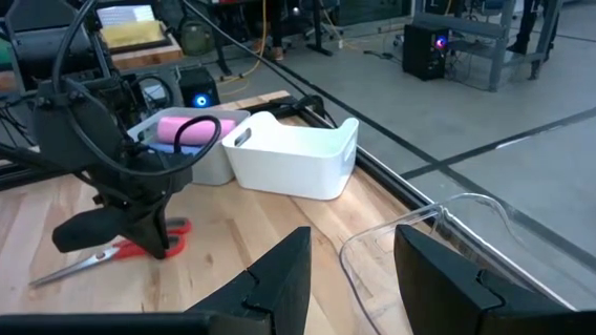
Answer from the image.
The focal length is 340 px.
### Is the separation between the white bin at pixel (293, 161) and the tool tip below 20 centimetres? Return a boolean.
False

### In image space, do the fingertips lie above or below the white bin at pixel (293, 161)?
Below

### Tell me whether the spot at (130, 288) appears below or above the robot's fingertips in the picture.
Below

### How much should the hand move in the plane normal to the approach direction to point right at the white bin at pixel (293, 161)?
Left by 6.1 centimetres; down by 8.2 centimetres

